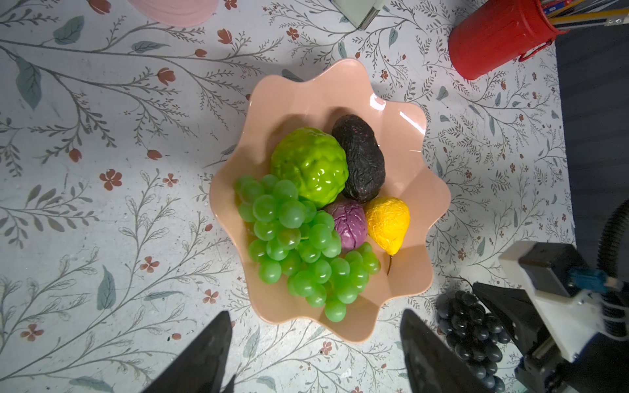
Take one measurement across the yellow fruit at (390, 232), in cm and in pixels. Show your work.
True size ≈ 6.3 cm
Edge pixels: (384, 196), (394, 254)
Size in pixels = √((394 - 384)² + (254 - 196)²) = 59 px
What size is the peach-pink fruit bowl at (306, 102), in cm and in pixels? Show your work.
True size ≈ 23.9 cm
Edge pixels: (292, 80), (372, 332)
Size in pixels = √((372 - 292)² + (332 - 80)²) = 264 px
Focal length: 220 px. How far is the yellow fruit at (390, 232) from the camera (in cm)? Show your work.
Distance = focal length · true size / size in pixels = 220 · 6.3 / 59 = 23.5 cm
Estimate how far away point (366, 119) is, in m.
0.263
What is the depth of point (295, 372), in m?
0.250
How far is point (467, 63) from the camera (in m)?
0.362
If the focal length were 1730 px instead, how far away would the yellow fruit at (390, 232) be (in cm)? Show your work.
Distance = focal length · true size / size in pixels = 1730 · 6.3 / 59 = 184.7 cm
